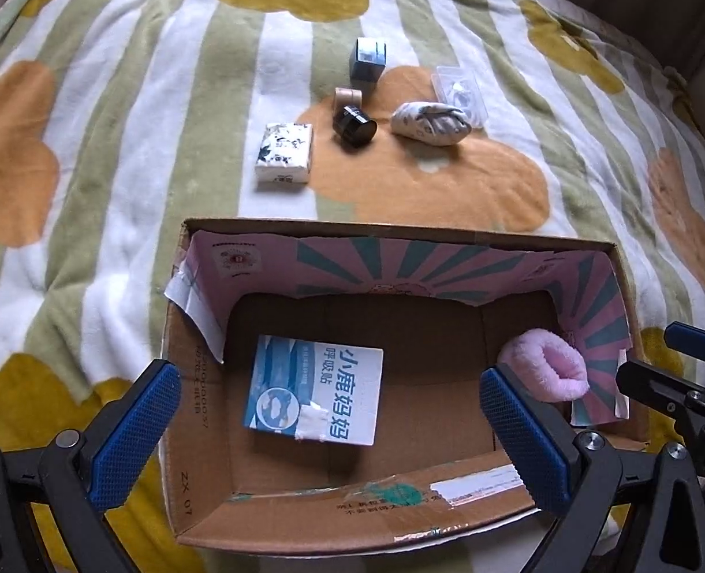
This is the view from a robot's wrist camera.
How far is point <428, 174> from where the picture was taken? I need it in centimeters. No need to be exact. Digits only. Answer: 33
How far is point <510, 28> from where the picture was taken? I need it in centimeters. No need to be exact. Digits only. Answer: 49
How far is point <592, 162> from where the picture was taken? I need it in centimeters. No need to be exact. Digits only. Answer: 38
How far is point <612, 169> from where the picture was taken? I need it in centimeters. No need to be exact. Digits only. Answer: 39
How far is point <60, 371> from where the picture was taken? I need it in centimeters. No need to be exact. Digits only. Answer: 22
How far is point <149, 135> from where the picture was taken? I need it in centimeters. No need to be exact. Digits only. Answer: 30
